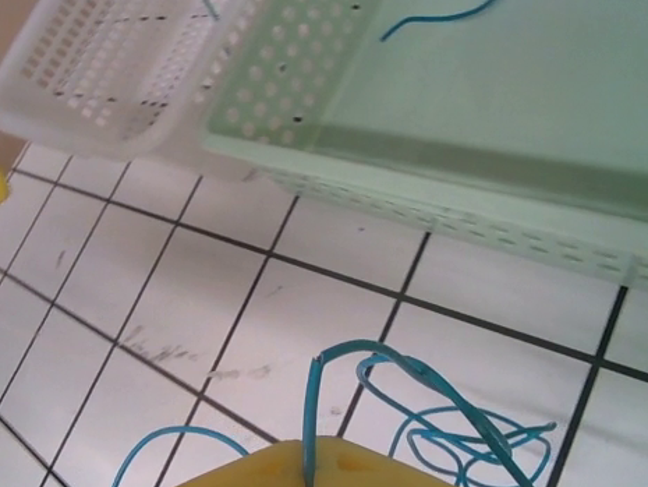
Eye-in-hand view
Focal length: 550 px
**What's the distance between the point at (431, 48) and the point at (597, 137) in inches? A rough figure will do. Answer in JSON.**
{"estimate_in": 5}

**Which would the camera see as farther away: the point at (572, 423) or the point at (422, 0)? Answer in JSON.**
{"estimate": "point at (422, 0)"}

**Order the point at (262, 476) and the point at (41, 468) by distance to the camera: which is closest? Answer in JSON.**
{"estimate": "point at (262, 476)"}

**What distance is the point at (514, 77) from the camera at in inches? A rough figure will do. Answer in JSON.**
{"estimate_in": 13}

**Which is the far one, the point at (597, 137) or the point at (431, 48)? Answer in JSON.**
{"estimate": "point at (431, 48)"}

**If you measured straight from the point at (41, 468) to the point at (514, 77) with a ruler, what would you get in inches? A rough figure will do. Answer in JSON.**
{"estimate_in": 16}

